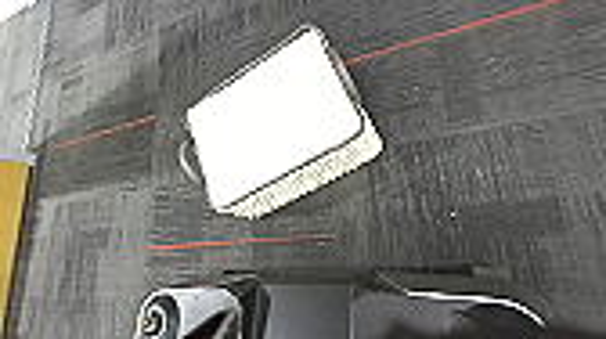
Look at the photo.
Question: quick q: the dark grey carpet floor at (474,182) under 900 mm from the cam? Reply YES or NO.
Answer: YES.

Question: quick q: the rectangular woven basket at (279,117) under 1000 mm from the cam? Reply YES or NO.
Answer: YES.

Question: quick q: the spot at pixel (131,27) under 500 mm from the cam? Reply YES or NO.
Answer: NO.

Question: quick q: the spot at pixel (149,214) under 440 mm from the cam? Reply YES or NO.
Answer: NO.

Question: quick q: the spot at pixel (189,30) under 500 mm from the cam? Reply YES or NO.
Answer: NO.

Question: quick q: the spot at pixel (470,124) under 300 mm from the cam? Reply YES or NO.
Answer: NO.

